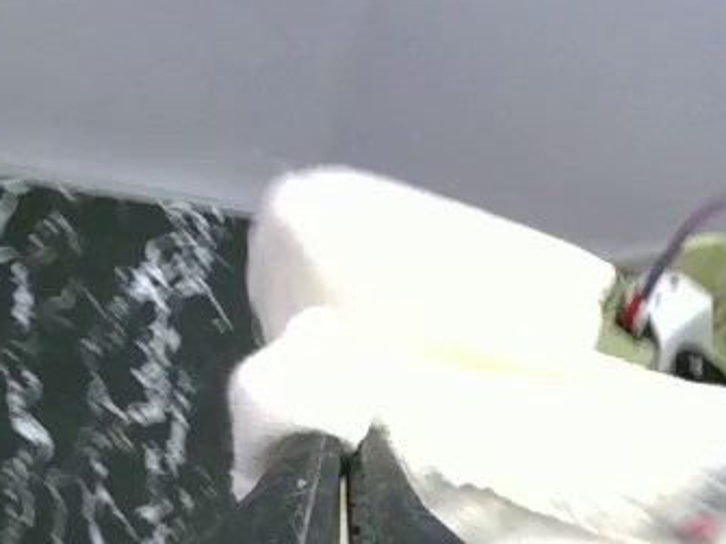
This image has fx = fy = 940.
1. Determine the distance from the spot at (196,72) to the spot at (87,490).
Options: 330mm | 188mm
330mm
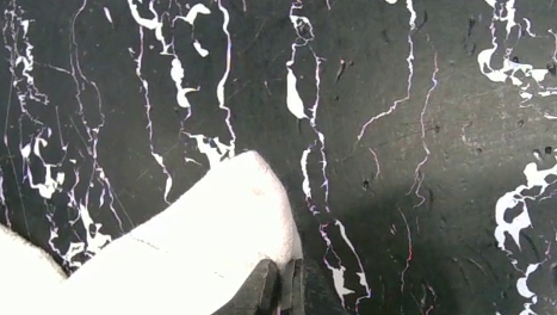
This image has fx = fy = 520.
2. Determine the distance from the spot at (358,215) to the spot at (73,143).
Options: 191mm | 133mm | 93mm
191mm
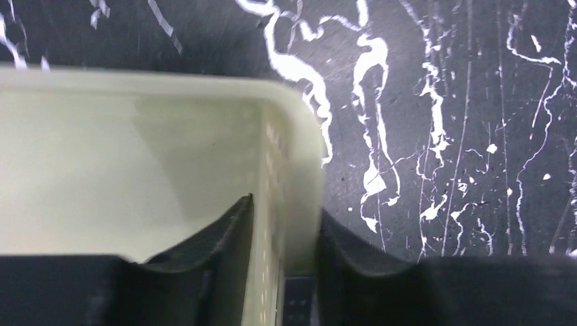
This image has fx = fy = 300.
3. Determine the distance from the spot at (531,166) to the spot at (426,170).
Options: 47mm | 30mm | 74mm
74mm
